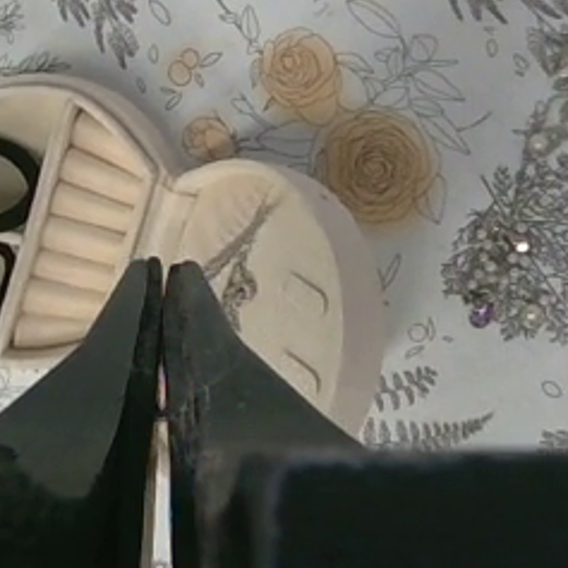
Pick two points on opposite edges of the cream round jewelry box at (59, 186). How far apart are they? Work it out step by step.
Actual size ≈ 9.7 cm
Opposite edges: (25, 359), (81, 82)
Apparent size = √((81 − 25)² + (359 − 82)²) = 283 px
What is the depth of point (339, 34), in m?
0.317
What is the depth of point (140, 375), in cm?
9.6
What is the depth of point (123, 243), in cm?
31.6
